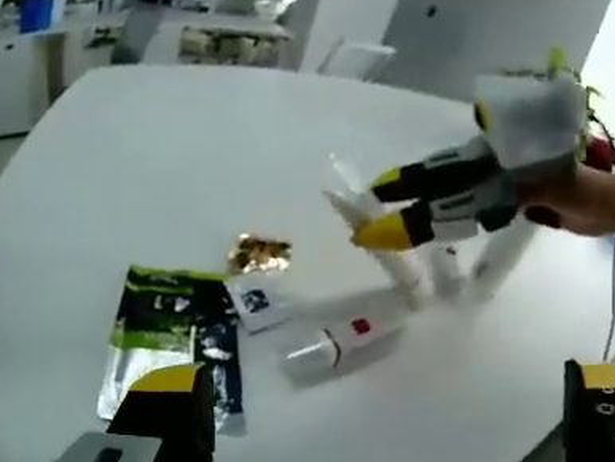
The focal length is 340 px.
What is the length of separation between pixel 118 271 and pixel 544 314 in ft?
1.64

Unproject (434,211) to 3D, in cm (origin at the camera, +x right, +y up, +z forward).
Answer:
(9.3, 1.5, 23.5)

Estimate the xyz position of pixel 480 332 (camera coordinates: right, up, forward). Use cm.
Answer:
(18.1, -11.2, 31.7)

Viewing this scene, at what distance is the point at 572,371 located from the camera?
0.258 feet

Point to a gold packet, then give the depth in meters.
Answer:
(258, 252), 0.360 meters

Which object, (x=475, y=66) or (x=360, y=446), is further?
(x=475, y=66)

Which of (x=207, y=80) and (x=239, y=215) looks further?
(x=207, y=80)

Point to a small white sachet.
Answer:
(255, 300)

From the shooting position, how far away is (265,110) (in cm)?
70.5

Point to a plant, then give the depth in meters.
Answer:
(558, 77), 0.157 meters

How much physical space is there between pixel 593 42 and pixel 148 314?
268.9 centimetres

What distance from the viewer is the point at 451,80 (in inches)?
99.38

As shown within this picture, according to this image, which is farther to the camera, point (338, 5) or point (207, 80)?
point (338, 5)

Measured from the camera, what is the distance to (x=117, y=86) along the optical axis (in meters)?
0.70

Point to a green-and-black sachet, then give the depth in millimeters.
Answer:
(161, 327), 262 millimeters

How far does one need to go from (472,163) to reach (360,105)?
0.71m

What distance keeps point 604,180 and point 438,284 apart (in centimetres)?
22.7

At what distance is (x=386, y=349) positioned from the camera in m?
0.29

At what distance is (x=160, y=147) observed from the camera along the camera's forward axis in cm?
50.0

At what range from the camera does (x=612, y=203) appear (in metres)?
0.17

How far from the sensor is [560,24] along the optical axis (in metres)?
1.56
